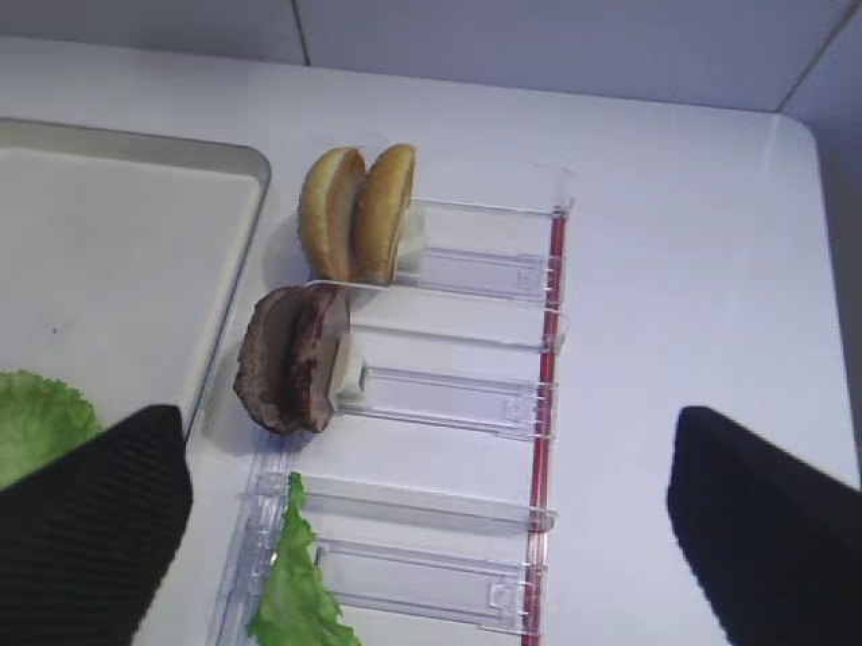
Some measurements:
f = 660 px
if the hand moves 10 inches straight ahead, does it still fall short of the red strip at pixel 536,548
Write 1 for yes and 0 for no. 0
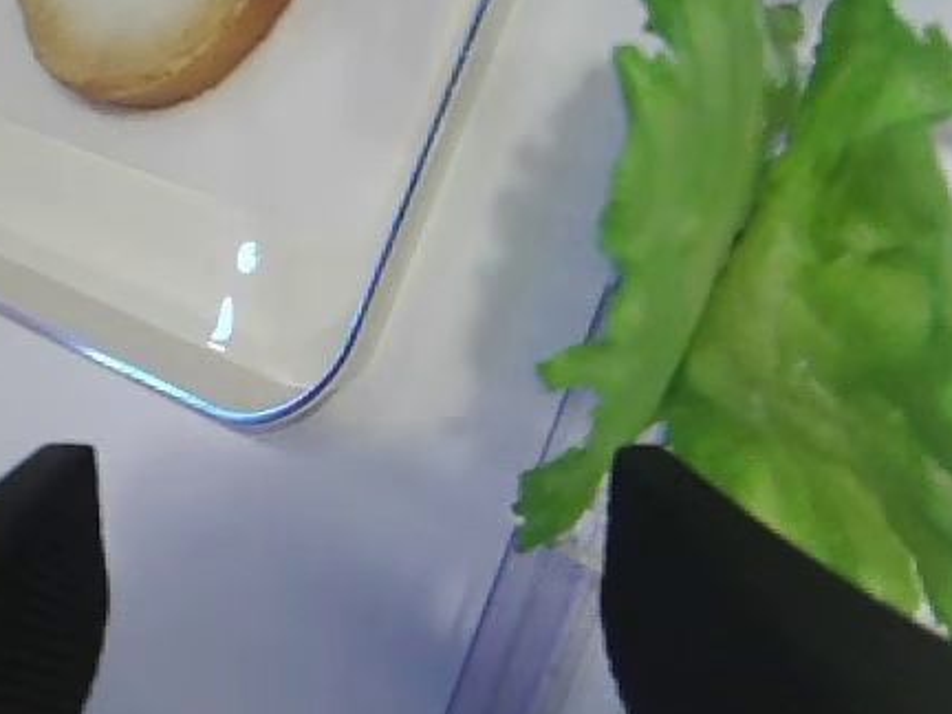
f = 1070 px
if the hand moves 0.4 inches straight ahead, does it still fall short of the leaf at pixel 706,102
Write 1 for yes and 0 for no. 1
